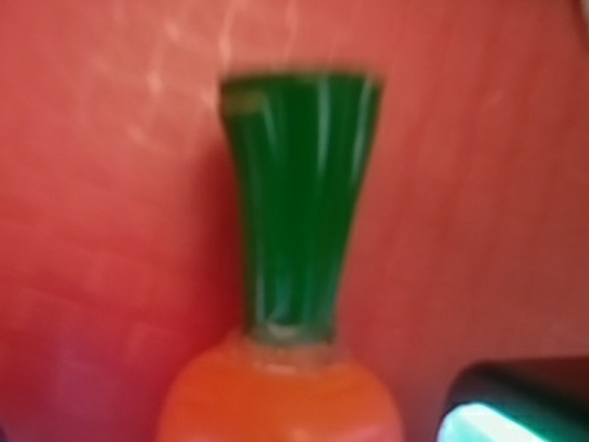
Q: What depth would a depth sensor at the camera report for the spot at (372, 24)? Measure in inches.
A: Approximately 3.6 inches
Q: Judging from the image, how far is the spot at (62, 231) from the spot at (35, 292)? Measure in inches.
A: Approximately 0.4 inches
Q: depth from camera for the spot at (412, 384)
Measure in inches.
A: Approximately 3.8 inches
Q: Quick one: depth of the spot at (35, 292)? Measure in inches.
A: Approximately 3.2 inches
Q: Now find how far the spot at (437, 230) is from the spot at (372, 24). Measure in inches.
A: Approximately 1.4 inches
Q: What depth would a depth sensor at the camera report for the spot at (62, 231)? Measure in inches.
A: Approximately 3.2 inches
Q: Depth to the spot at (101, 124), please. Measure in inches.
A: Approximately 3.2 inches
